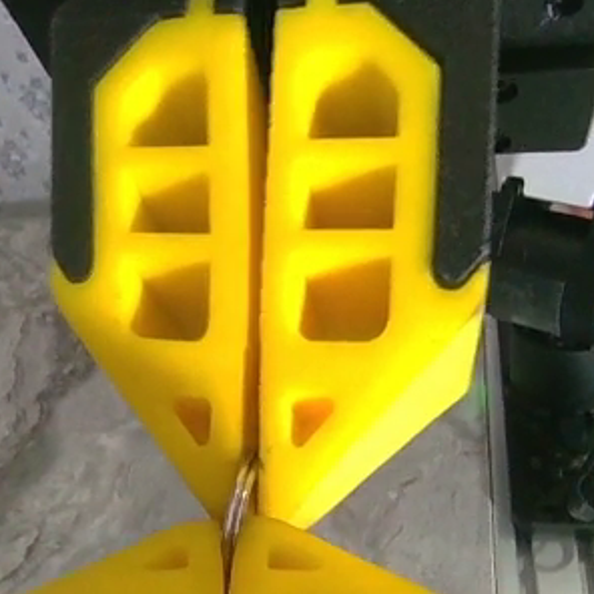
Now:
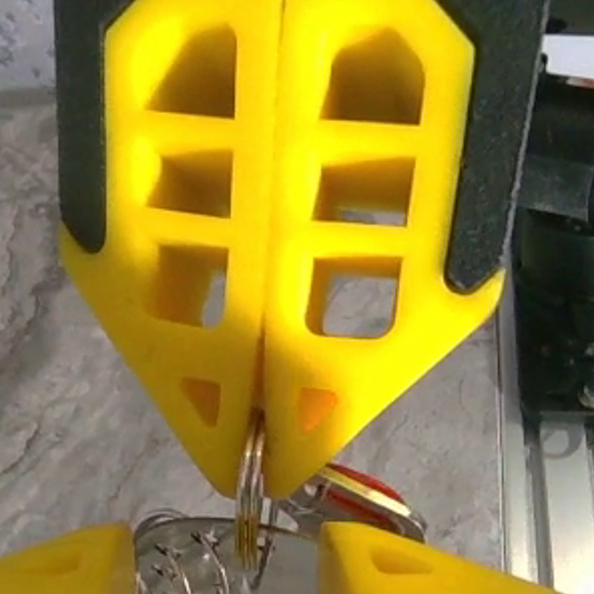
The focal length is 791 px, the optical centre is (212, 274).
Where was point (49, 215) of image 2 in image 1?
[55, 323]
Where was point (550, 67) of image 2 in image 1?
[527, 195]
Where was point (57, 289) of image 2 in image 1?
[61, 396]
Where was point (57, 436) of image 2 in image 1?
[57, 543]
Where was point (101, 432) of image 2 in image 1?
[101, 540]
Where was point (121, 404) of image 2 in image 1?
[121, 511]
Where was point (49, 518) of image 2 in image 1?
out of view
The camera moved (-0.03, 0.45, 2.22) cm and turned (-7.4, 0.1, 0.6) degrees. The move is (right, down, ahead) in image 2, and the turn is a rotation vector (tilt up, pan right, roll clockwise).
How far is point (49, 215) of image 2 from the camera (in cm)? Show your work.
In image 1: (55, 323)
Lens distortion: small
Corrected for the turn = (55, 323) rotated by (7.4, -0.1, -0.6) degrees = (54, 222)
Shift in y = 222 − 215 = 7 px, too small to triangulate
Depth ≈ 63.8 cm
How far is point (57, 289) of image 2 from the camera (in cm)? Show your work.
In image 1: (61, 396)
Lens distortion: small
Corrected for the turn = (61, 396) rotated by (7.4, -0.1, -0.6) degrees = (62, 294)
Shift in x = 62 − 57 = 5 px, too small to triangulate
Depth ≈ 57.2 cm
